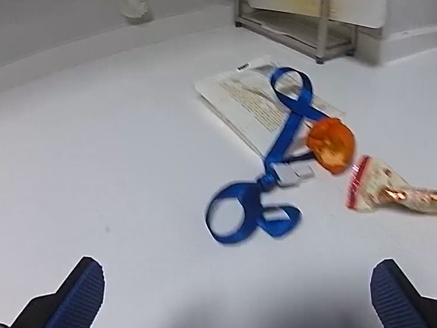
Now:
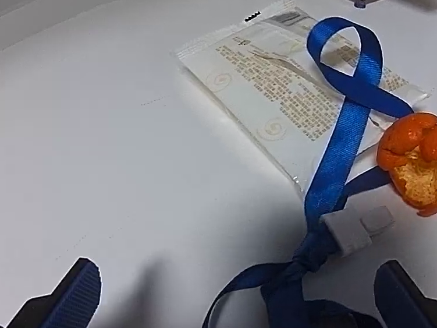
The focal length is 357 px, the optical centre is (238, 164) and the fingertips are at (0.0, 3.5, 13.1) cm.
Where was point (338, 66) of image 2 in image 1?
[288, 94]
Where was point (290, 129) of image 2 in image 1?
[259, 126]
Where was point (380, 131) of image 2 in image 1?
[309, 130]
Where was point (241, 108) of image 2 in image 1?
[232, 116]
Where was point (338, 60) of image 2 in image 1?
[289, 91]
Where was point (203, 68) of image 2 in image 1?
[211, 95]
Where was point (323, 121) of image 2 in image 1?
[277, 123]
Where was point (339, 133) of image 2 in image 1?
[285, 128]
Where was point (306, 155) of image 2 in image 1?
[267, 140]
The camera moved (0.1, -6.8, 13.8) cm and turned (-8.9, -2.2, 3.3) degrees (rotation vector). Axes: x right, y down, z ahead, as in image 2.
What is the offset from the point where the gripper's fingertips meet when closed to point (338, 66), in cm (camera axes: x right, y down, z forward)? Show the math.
Same point in image 1: (288, 94)
Lens distortion: too large to triangulate
Estimated depth ≈ 17.5 cm
Right of the camera ≈ 5.2 cm
Down from the camera ≈ -5.0 cm
Offset = (right, down, depth) - fingertips = (5.2, -5.0, 17.5) - (0.0, 3.5, 13.1) = (5.2, -8.5, 4.4) cm
Between the fingers? no
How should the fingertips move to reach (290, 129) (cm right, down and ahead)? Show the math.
Same point in image 1: (259, 126)
Lens distortion: small
With the camera's turn undone = (259, 126) rotated by (8.9, 2.2, -3.3) degrees = (270, 67)
Parallax in y = 67 - 129 = -62 px
Pixels from centre = 67 - 164 = -97 px
Depth = (focal length × move down - pixels from centre × move ahead) / parallax = (357 × (-6.8) - (-97) × 13.8) / (-62) = (-2427.6 - (-1338.6)) / (-62) = -1089 / (-62) = 17.6 cm
Right of the camera = (x - centre x) × depth / focal length = (290 - 238) × 17.6 / 357 = 2.6 cm
Down from the camera = (y - centre y) × depth / focal length = (129 - 164) × 17.6 / 357 = -1.7 cm
Offset = (right, down, depth) - fingertips = (2.6, -1.7, 17.6) - (0.0, 3.5, 13.1) = (2.6, -5.2, 4.5) cm
Between the fingers? no
